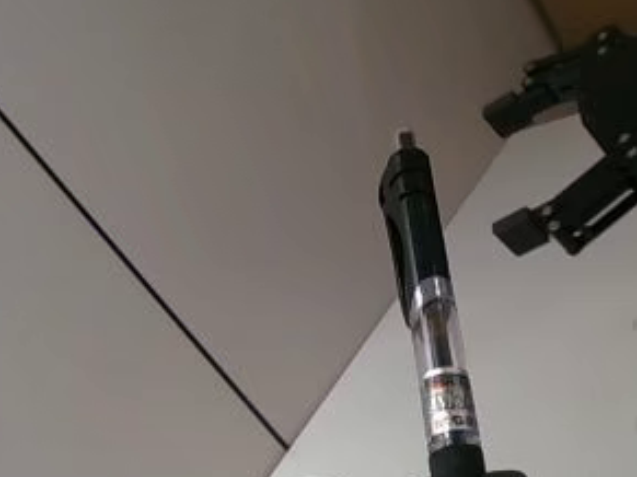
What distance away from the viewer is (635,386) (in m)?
0.470

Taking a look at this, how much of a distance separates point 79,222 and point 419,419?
24.9cm

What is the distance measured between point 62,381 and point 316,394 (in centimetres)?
19.4

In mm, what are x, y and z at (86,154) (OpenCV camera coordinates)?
(-145, -54, 567)

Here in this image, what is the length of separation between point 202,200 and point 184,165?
0.089ft

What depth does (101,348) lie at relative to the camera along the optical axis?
1.821 ft

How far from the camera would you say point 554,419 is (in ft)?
1.593

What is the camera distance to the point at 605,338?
1.705 feet

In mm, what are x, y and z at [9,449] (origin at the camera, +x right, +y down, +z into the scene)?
(-171, 118, 512)

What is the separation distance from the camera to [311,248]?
675 millimetres

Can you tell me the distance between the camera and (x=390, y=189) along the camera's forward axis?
0.219m

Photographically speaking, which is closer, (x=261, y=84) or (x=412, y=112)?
(x=261, y=84)

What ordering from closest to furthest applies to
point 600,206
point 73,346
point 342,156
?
point 600,206, point 73,346, point 342,156

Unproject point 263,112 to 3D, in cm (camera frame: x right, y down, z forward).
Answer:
(-4.0, -9.6, 66.2)

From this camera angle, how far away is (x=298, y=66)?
0.688 metres

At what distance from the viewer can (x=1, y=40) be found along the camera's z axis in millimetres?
542

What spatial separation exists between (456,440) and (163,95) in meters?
0.473

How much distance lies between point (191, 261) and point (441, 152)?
28.5 centimetres

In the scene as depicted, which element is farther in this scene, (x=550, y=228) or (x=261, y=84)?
(x=261, y=84)

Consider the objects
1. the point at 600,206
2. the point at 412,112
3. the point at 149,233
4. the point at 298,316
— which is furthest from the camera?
the point at 412,112

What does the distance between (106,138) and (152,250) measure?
7.8cm

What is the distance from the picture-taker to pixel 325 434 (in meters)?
0.617
